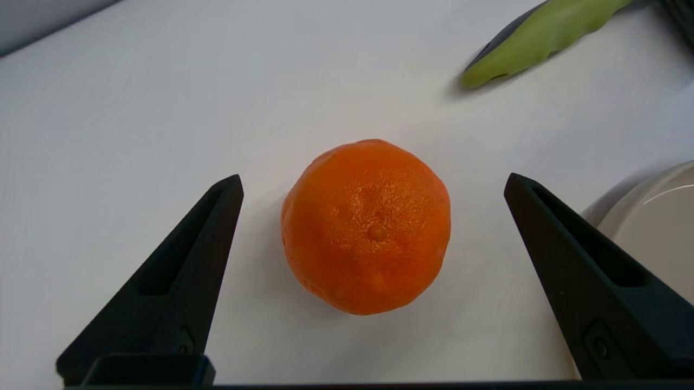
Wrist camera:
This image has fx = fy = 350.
(1) Report the depth value at the orange.
a) 25.4 centimetres b) 12.4 centimetres
Solution: b
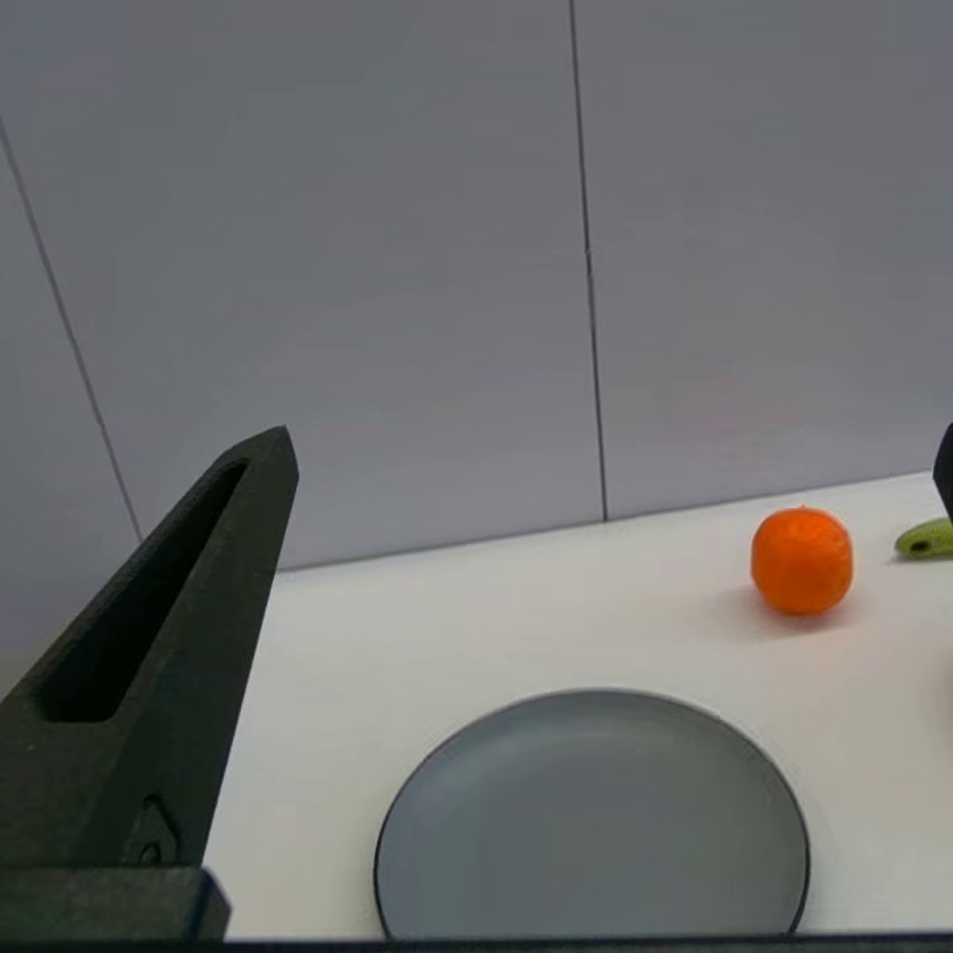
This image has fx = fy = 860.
(2) Report the depth value at the dark grey plate.
a) 82.0 centimetres b) 27.2 centimetres c) 47.2 centimetres
Solution: c
